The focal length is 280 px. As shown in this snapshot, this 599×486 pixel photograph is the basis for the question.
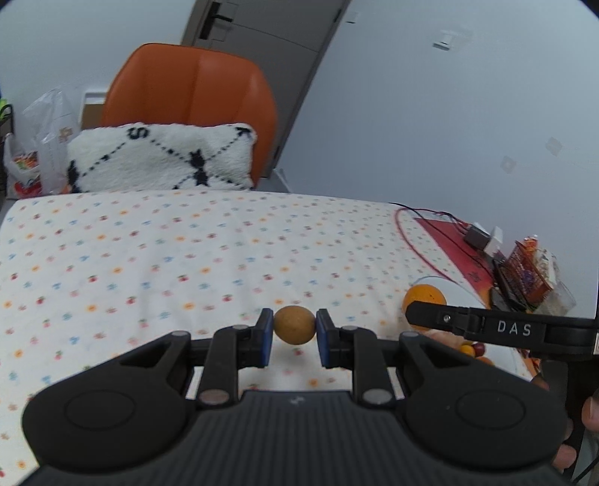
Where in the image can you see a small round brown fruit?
[294, 324]

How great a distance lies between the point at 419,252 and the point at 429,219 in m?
0.214

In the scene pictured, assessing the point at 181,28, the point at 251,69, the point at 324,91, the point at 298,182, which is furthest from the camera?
the point at 298,182

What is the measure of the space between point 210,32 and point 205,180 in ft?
3.887

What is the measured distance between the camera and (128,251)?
0.240m

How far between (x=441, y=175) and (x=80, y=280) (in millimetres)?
1156

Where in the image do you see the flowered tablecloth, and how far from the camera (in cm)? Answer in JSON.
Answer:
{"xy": [187, 254], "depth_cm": 27.0}

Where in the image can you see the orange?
(423,295)

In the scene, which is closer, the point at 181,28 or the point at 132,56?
the point at 132,56

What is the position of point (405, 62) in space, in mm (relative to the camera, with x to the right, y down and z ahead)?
(526, -897, 1040)

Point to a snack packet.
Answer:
(546, 267)

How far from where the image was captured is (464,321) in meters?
0.131

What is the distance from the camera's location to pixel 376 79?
1205 millimetres

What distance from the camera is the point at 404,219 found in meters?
0.563

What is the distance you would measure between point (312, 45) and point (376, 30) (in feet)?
1.539

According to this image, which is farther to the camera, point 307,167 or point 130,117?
point 307,167

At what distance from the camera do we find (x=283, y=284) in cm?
29.2

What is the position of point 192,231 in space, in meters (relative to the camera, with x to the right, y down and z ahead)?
(-0.116, -0.020, 0.299)

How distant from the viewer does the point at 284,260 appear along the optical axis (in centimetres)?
32.1

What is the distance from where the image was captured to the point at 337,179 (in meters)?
1.502

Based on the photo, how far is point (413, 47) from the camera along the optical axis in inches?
38.64
